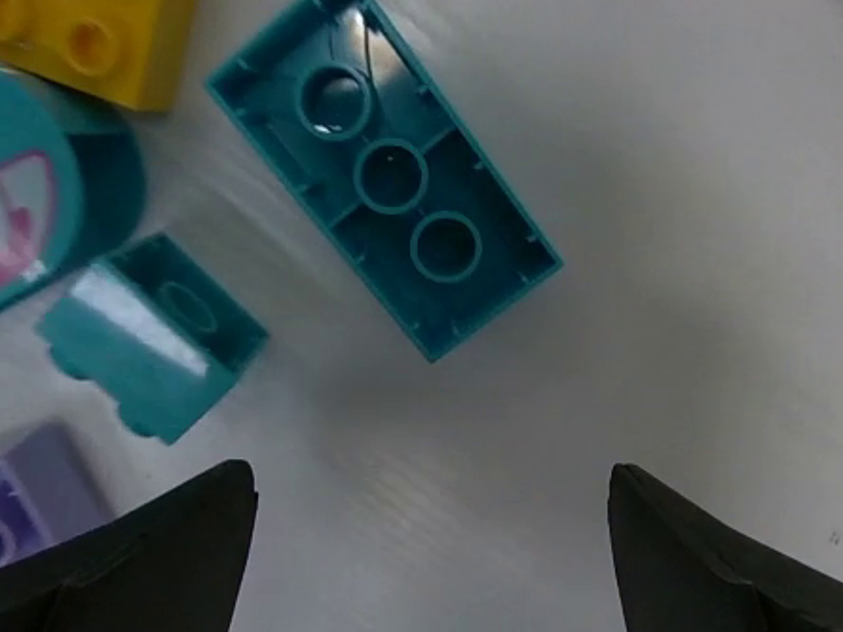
Sideways, where's the purple brick compared to the fingertips? In mm, please. Reply in plain English. Answer: The arm's lateral step to align the jaws with the purple brick is 83 millimeters to the left.
